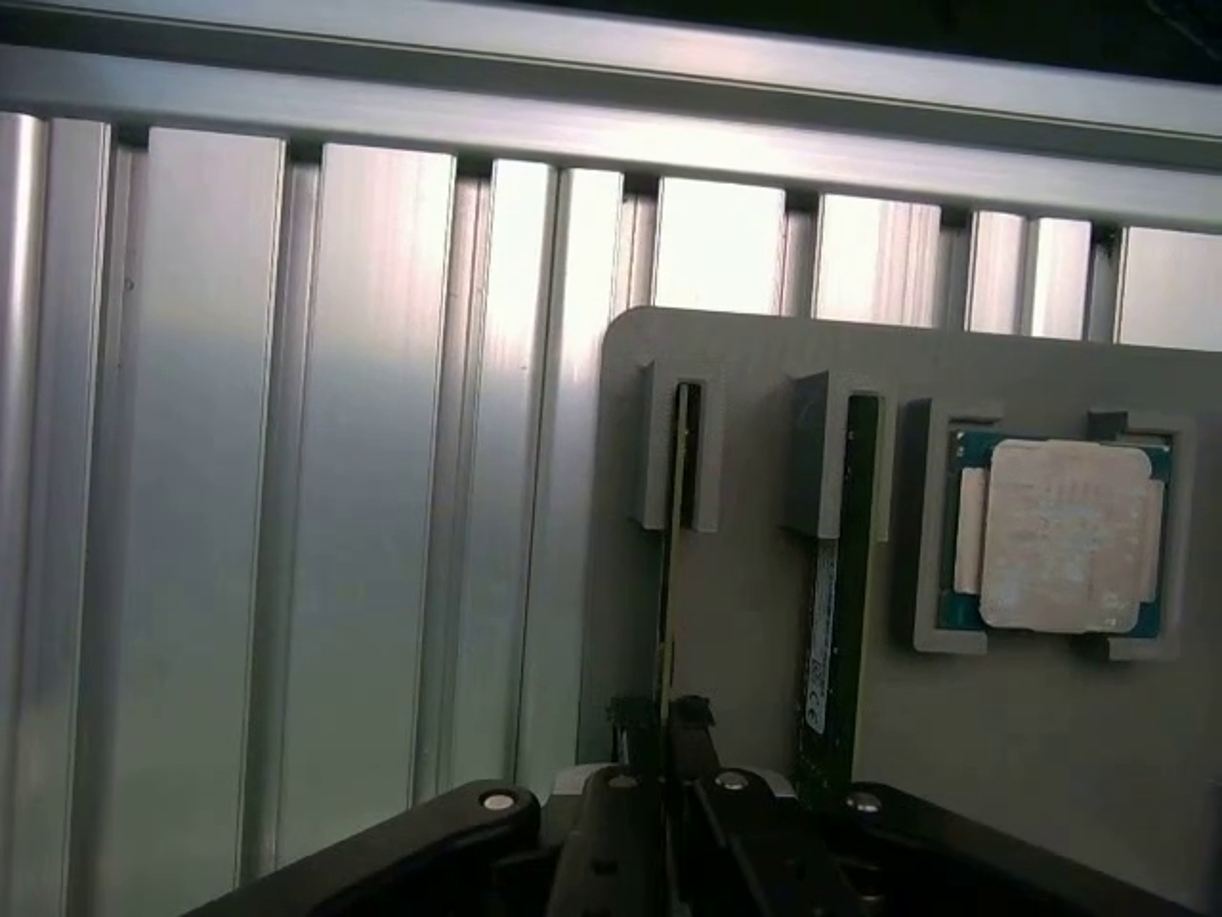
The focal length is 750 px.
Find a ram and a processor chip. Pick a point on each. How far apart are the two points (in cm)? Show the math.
Ram: at (667, 562), depth ≈ 16.0 cm
Processor chip: at (1068, 533), depth ≈ 16.9 cm
Offset across the image ≈ 9.2 cm
Depth offset = 16.9 - 16.0 = 0.9 cm
Distance = √(offset across the image² + depth offset²) = √(9.2² + 0.9²) = 9.2 cm
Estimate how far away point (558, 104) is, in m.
0.18
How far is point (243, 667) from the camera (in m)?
0.18
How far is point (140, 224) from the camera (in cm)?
17.6
